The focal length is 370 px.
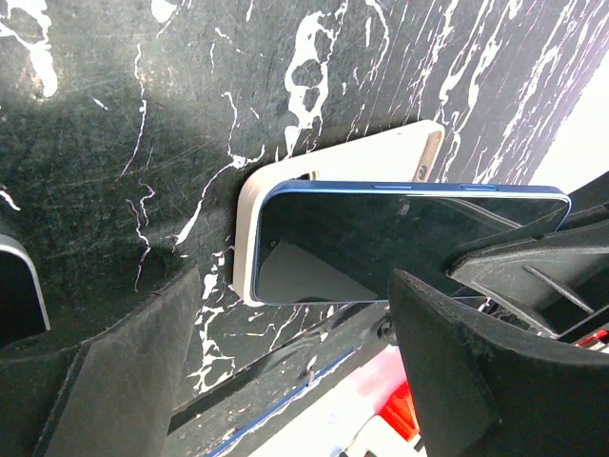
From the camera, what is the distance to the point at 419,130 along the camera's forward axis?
22.3 cm

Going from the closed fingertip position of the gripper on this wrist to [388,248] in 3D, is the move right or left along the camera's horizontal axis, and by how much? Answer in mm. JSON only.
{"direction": "right", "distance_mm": 44}

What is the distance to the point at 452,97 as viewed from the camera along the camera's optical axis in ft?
0.80

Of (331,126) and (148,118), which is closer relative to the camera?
(148,118)

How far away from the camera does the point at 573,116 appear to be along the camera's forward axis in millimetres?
558

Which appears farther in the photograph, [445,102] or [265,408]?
[265,408]

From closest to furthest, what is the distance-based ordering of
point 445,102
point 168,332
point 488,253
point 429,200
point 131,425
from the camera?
1. point 131,425
2. point 168,332
3. point 429,200
4. point 488,253
5. point 445,102

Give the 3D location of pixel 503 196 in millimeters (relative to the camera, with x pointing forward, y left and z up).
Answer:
(161, -90, 15)

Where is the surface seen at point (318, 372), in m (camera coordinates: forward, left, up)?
(0.362, -0.020, -0.137)

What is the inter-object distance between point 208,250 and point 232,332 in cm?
6.9

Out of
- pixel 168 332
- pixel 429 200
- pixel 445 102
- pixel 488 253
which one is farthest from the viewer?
pixel 445 102

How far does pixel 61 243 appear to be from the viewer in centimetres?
11.1

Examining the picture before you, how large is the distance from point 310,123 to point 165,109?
0.221 ft

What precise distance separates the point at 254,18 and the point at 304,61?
0.093 feet

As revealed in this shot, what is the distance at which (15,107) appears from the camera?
0.09 metres

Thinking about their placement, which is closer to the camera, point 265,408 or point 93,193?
point 93,193

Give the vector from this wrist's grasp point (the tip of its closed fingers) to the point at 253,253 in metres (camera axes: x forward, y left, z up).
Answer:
(0.012, 0.017, 0.009)

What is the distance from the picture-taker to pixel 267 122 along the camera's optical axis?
143mm

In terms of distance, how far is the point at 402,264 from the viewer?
18.0 cm

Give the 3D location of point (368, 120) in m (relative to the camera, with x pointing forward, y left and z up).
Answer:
(0.190, -0.036, 0.057)

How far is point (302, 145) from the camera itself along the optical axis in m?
0.16

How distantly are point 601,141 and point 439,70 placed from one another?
0.53m

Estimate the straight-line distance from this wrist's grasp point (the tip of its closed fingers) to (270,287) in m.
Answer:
0.03

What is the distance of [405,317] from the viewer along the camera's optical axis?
12.6 centimetres

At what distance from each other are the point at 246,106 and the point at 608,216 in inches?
7.19

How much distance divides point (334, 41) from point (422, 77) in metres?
0.08

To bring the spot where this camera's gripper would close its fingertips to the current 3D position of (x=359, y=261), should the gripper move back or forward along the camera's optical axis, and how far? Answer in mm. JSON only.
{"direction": "forward", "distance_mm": 25}
